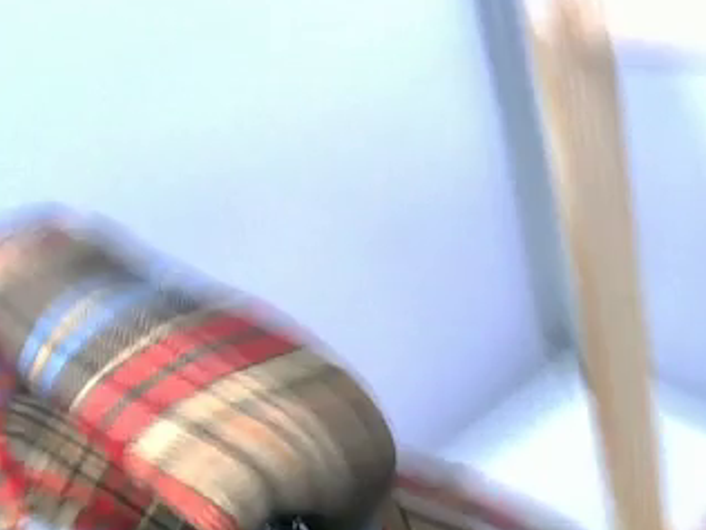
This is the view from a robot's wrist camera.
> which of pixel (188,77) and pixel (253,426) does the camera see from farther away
pixel (188,77)
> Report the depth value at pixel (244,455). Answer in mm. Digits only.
123
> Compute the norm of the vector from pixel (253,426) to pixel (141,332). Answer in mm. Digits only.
36
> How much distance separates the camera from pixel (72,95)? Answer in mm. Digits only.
721
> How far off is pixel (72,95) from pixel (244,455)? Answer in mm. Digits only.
656
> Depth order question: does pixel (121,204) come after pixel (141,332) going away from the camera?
Yes
